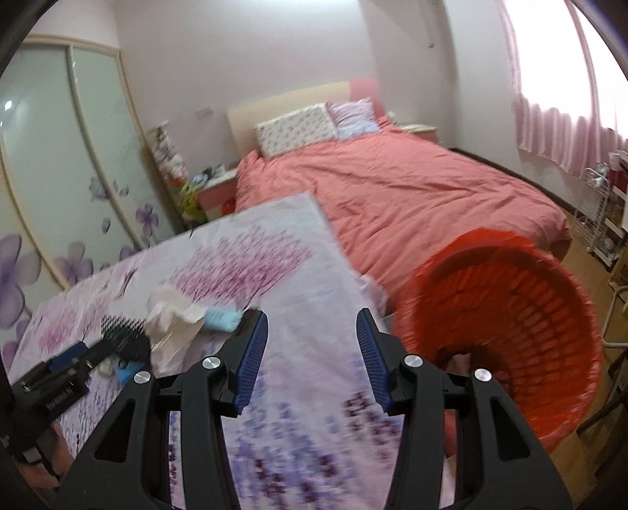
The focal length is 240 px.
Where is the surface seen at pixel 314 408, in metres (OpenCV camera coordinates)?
(0.001, 0.123, 0.168)

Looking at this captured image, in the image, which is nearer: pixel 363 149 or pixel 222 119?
pixel 363 149

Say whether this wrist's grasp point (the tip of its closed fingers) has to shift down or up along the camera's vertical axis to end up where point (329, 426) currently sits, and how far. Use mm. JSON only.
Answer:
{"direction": "down", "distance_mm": 95}

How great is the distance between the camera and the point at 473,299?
0.320 meters

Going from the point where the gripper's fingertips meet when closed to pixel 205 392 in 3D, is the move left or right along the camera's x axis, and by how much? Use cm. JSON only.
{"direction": "left", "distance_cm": 3.3}

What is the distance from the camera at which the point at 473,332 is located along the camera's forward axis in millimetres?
347

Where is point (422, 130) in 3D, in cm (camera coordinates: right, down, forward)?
(109.3, -125.9, 201.3)

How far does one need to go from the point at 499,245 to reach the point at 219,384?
0.347m

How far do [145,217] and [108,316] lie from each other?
68.48 inches

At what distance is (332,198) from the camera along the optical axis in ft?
3.473

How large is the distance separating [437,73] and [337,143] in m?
1.769

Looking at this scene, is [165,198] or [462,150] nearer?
[165,198]

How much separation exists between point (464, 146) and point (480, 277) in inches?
120.35

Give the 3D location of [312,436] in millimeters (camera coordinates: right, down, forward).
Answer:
(0, 139, 149)

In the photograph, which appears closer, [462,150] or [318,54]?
[318,54]

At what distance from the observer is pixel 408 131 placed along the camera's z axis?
197.2cm

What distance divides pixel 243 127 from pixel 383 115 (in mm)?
1364

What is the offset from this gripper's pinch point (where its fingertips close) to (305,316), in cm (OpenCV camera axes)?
(-1.0, 2.6, 12.0)

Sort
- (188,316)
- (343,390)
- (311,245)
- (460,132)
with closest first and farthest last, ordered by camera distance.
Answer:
(343,390), (188,316), (311,245), (460,132)

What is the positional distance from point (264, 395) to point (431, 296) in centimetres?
22.0

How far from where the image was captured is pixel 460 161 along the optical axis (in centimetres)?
116.3

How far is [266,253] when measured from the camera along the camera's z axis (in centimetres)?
36.0

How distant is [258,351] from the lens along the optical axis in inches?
3.63

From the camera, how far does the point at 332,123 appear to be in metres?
1.948

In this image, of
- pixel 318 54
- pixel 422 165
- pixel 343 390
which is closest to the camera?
pixel 343 390

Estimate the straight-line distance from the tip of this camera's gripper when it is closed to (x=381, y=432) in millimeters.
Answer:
107

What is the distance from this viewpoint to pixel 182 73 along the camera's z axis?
152.6 cm
